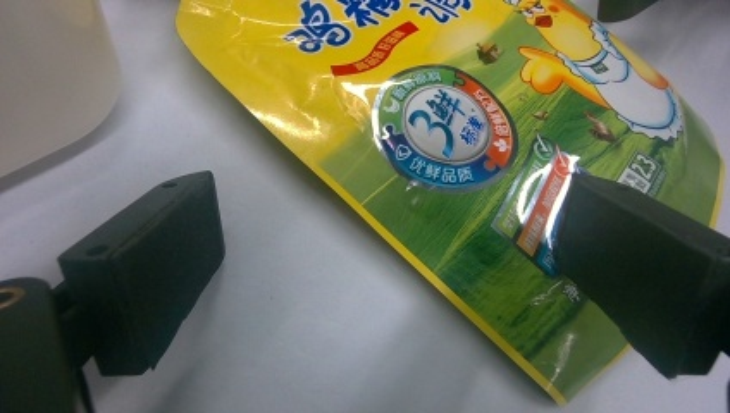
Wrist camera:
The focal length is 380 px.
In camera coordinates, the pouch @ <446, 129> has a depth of 10.7 centimetres.
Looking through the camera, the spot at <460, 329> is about 10.3 centimetres away.
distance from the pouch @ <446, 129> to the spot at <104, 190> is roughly 9.4 centimetres
